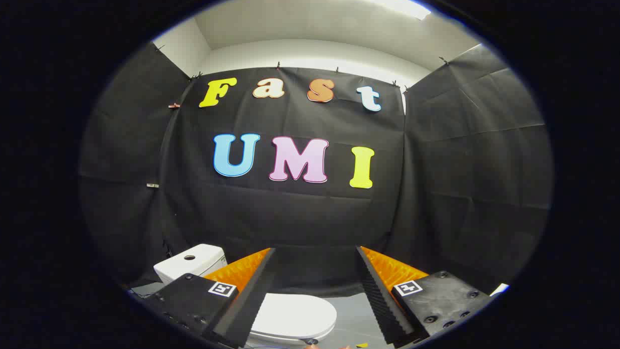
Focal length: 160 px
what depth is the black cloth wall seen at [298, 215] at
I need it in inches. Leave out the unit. 36.2
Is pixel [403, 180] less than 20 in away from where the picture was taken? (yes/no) no
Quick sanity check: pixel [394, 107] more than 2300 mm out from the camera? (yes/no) no
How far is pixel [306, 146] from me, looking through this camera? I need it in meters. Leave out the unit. 0.980
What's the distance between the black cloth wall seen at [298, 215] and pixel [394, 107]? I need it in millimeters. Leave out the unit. 1173
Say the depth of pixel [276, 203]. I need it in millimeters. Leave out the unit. 915
